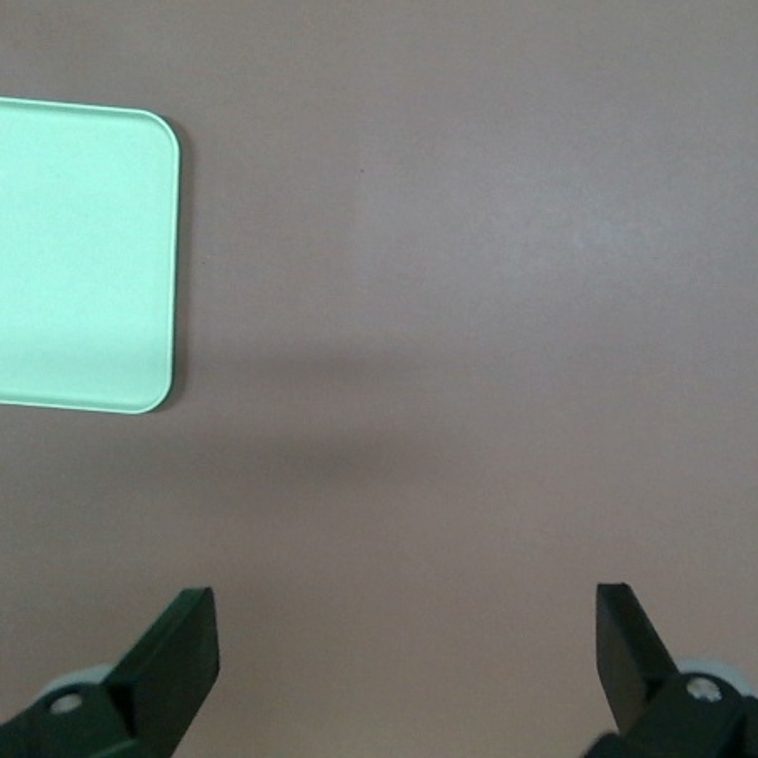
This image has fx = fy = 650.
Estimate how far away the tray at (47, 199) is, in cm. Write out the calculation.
Real size ~ 26.7 cm
Edge pixels: (35, 404), (46, 102)
Apparent size = sqrt((46 - 35)**2 + (404 - 102)**2) = 302 px
Distance from the camera = focal length * real size / apparent size = 650 * 26.7 / 302 = 57.5 cm
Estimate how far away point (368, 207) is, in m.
0.57
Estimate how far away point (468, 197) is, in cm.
57.1
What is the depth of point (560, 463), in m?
0.60
